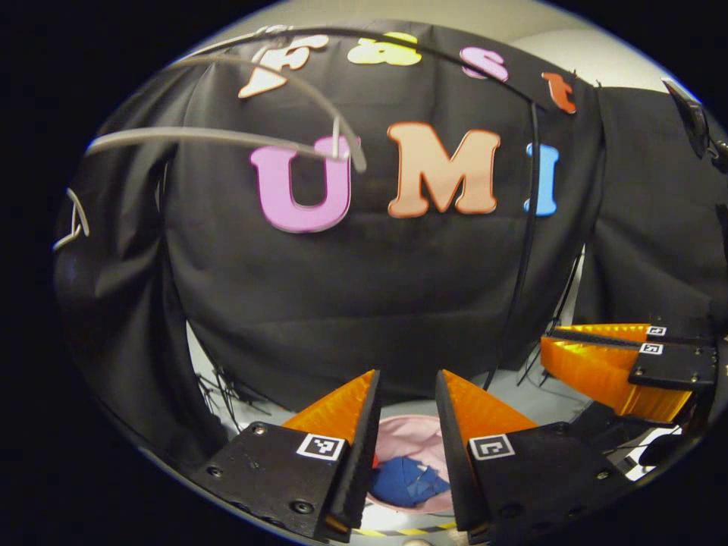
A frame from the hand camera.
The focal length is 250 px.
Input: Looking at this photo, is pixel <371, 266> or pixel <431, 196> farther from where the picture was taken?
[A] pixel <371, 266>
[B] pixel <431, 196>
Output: [A]
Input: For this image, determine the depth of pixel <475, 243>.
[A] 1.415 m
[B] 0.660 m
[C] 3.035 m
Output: [B]
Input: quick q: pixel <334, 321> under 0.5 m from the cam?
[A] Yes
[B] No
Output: [B]
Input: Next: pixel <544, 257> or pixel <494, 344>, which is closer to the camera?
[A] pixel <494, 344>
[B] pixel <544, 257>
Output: [B]
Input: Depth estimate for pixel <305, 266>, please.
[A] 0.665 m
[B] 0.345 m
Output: [A]
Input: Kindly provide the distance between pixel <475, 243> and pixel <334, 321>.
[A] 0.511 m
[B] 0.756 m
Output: [A]
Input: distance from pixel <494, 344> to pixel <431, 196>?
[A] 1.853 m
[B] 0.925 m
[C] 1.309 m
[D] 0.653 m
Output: [D]
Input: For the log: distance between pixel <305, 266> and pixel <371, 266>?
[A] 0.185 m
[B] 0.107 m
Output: [A]
